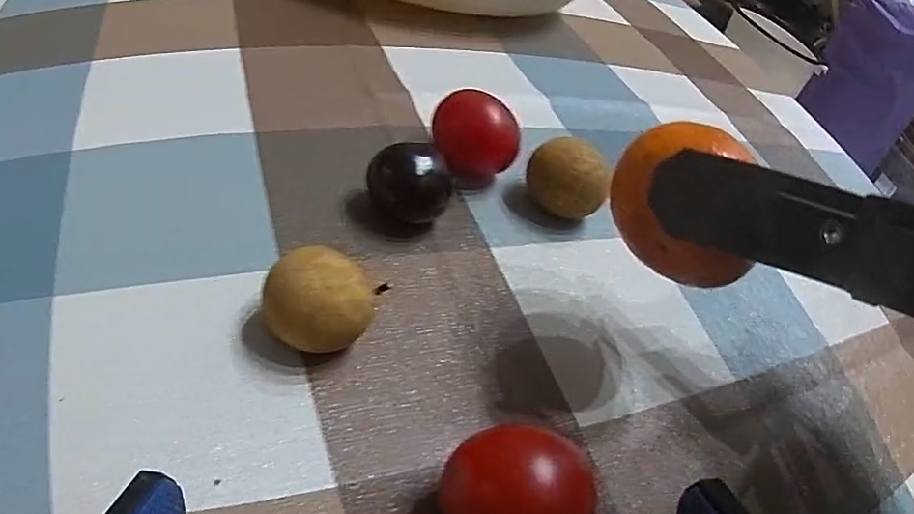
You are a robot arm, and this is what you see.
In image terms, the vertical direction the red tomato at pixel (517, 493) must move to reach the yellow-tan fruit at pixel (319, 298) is up.
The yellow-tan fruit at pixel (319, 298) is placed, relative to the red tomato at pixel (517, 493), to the left in this shot.
